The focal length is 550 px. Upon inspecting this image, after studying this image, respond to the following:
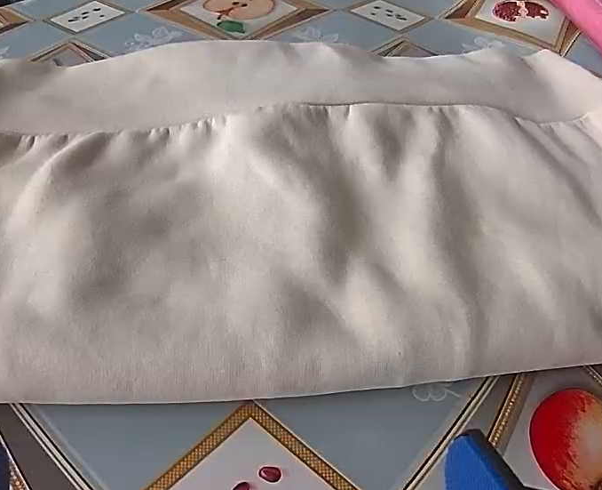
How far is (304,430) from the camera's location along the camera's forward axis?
209 millimetres

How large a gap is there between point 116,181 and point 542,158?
0.796 feet

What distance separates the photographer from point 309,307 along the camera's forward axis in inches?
8.48

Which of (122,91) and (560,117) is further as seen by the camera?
(560,117)

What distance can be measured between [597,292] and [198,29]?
37.5 centimetres

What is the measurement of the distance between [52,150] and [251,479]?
0.20 metres

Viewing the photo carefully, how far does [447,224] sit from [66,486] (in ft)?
0.66

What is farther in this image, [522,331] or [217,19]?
[217,19]

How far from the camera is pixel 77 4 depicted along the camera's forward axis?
0.49 metres

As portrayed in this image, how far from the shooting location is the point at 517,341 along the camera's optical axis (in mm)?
216

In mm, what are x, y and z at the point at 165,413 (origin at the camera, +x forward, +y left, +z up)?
(207, 53, -67)

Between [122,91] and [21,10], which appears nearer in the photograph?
[122,91]

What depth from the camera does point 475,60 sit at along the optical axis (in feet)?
1.24

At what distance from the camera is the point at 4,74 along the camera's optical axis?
12.67 inches

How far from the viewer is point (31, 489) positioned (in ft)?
0.58

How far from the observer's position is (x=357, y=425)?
213 mm

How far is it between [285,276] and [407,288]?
2.02 inches

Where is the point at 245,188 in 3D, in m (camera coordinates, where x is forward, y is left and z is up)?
(0.266, 0.027, 0.028)

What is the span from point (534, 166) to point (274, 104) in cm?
15.2

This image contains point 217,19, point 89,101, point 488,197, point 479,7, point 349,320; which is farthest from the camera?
point 479,7

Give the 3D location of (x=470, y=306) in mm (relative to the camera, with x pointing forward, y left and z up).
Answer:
(219, -71, -24)

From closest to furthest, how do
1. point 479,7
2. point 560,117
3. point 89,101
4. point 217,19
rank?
point 89,101 → point 560,117 → point 217,19 → point 479,7

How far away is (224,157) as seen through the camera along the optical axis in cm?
27.8
